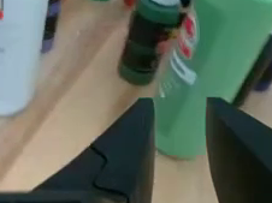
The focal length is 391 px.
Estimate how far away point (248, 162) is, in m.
0.072
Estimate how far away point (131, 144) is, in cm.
7.5
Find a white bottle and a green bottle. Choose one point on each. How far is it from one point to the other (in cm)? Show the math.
White bottle: at (4, 9), depth: about 20.7 cm
Green bottle: at (228, 45), depth: about 21.6 cm
Offset across the image: about 12.2 cm
Depth offset = 21.6 - 20.7 = 0.9 cm
Straight-line distance = sqrt(offset across the image^2 + depth offset^2) = sqrt(12.2^2 + 0.9^2) = 12.2 cm
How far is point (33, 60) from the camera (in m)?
0.247
